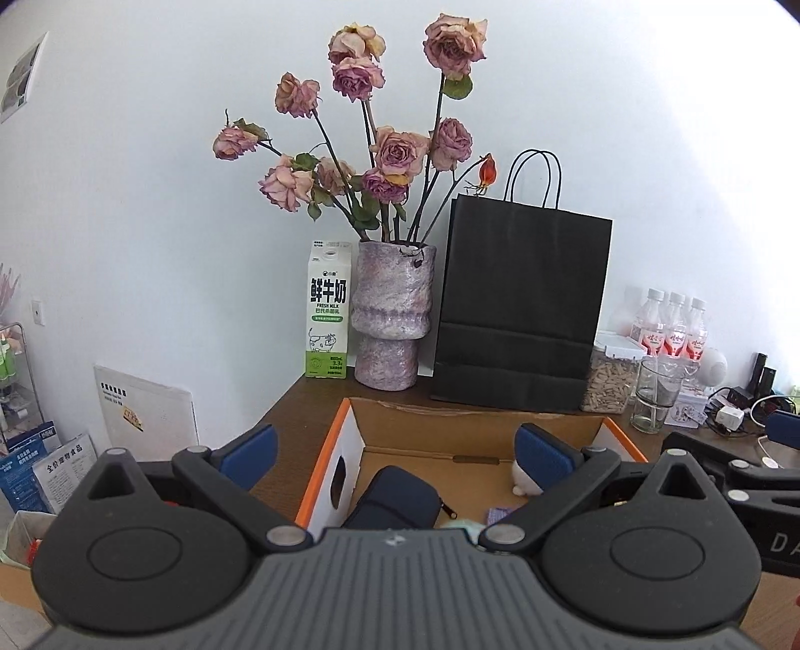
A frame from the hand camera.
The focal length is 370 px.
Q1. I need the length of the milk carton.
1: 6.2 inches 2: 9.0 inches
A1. 2

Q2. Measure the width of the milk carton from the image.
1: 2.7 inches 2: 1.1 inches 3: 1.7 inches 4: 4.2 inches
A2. 1

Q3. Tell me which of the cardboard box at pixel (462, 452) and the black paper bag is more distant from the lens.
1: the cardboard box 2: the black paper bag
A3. 2

